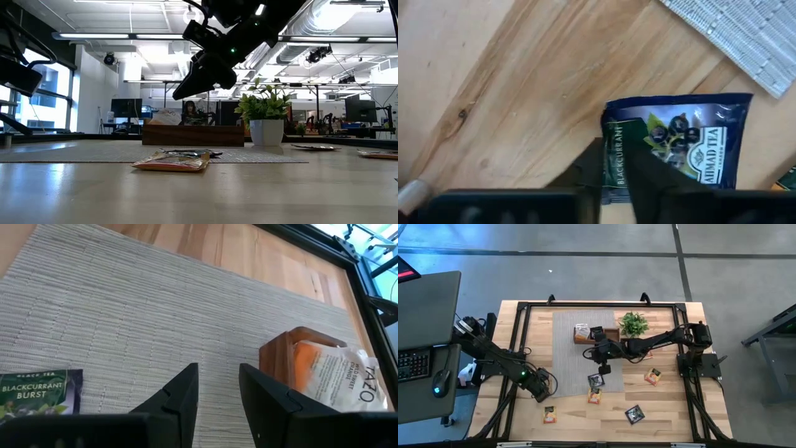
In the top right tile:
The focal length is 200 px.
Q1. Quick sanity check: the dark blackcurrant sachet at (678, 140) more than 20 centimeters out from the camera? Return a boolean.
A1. false

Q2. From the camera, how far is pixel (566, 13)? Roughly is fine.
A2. 8 centimeters

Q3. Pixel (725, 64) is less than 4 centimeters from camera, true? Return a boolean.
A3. false

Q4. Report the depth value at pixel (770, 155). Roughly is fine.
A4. 12 centimeters

